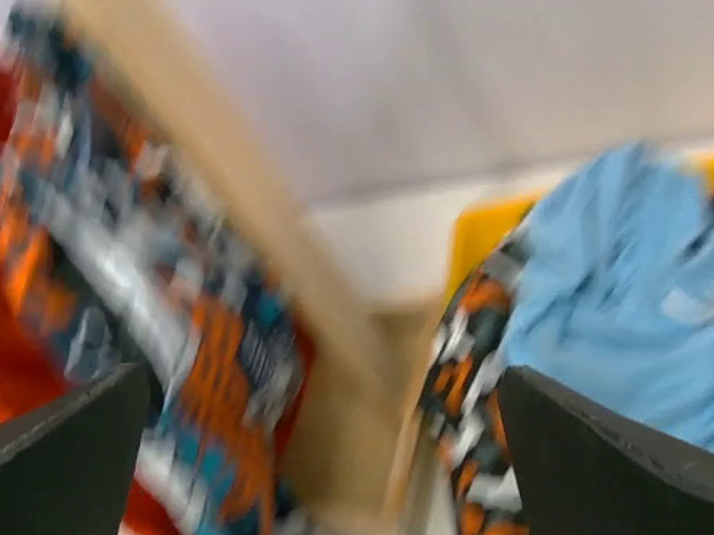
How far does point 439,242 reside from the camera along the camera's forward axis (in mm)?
770

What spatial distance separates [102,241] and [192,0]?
1.636ft

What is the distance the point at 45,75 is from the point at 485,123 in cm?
46.3

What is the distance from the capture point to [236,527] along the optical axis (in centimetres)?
30.7

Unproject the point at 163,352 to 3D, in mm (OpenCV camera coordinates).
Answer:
(-89, 39, 281)

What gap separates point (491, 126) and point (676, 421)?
45.9cm

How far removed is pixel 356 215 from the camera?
2.942 ft

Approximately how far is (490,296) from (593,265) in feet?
0.24

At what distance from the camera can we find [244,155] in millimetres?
357

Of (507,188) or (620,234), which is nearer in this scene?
(620,234)

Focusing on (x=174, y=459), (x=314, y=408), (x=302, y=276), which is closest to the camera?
(x=174, y=459)

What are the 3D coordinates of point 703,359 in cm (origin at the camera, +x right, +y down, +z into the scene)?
(18.9, 5.0, 34.5)

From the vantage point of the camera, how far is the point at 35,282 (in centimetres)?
29.3

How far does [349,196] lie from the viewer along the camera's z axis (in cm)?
88.0

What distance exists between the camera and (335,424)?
2.089ft

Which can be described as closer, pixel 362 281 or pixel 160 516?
pixel 160 516

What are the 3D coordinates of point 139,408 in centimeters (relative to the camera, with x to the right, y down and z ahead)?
(-5.1, 3.3, 14.3)

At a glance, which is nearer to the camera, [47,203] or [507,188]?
[47,203]

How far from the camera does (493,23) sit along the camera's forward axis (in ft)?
2.06

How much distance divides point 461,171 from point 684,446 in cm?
70.0

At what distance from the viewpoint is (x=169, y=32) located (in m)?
0.32

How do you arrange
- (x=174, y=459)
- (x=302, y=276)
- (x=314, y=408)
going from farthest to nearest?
1. (x=314, y=408)
2. (x=302, y=276)
3. (x=174, y=459)

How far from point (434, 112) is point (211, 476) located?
0.54 metres
